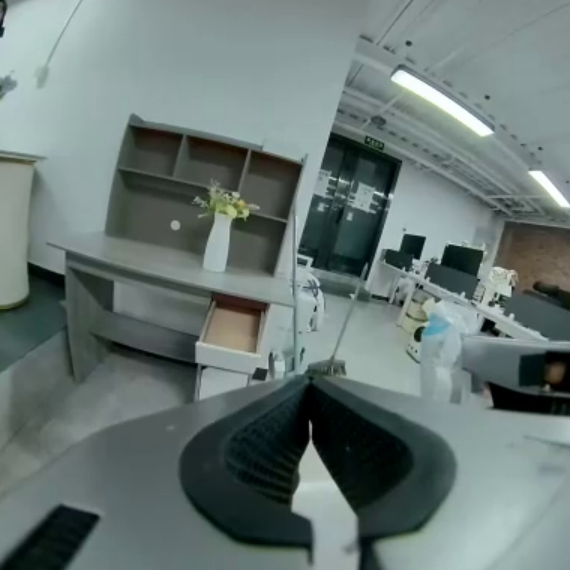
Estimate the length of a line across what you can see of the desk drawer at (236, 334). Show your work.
Physical size ≈ 20.8 cm
Edges: (203, 328), (260, 339)
Size in the image = sqrt((260 - 203)^2 + (339 - 328)^2) = 58 px
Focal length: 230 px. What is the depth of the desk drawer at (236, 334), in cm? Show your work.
Distance = focal length * physical size / size in the image = 230 * 20.8 / 58 = 82.5 cm
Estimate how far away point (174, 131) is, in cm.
88.0
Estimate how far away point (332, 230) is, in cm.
392.6
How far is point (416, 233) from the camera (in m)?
3.984
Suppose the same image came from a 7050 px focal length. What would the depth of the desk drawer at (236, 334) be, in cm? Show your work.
Distance = focal length * physical size / size in the image = 7050 * 20.8 / 58 = 2528.3 cm
